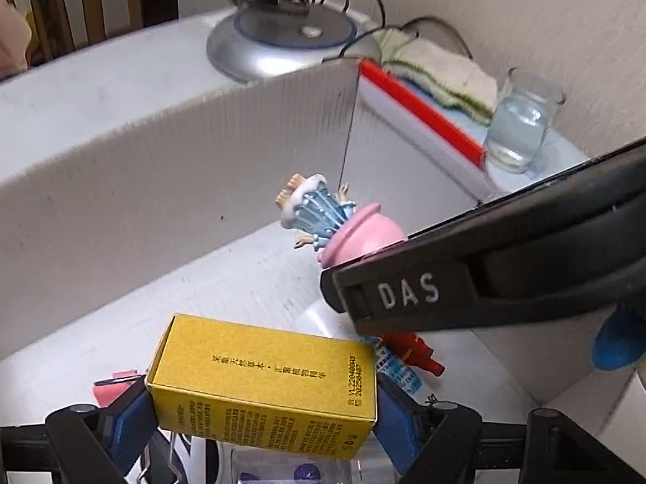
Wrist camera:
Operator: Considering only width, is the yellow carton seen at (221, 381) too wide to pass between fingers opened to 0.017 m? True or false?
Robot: true
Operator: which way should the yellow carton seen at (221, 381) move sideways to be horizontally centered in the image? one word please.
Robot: right
